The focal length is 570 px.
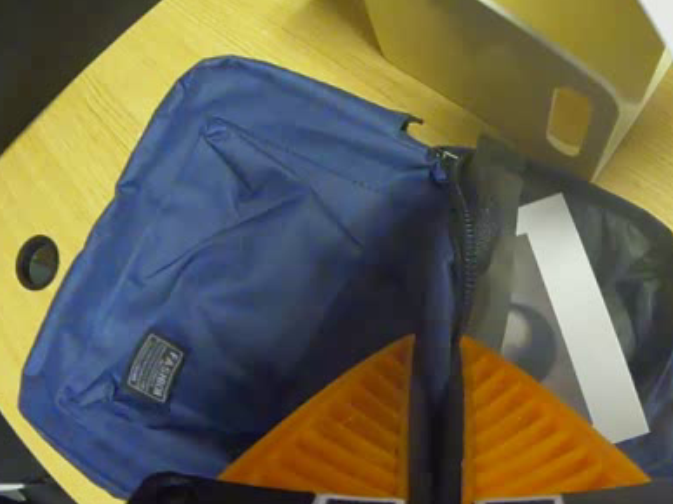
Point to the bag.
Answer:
[586, 311]

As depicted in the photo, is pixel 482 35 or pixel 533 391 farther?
pixel 482 35

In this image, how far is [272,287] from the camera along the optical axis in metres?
0.333

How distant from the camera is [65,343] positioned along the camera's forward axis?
1.097 ft

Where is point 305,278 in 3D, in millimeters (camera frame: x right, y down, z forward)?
(-19, 19, 332)

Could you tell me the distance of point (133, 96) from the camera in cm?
50.8

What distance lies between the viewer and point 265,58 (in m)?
0.490

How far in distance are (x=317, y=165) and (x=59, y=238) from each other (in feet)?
0.997

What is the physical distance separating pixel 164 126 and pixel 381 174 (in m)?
0.148

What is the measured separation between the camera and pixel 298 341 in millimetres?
323

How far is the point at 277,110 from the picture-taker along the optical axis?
34.9cm

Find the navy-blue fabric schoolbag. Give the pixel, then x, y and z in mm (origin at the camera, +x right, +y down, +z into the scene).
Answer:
[247,251], at (-54, 1, 340)

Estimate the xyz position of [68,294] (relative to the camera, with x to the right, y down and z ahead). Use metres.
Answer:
(-0.176, 0.041, 0.341)

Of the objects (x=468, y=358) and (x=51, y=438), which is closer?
(x=468, y=358)

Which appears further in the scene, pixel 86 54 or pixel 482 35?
pixel 86 54

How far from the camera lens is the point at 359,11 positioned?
47.7cm

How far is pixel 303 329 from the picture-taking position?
325 millimetres

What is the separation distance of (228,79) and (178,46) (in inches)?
8.28

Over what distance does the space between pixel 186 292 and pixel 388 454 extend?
257mm
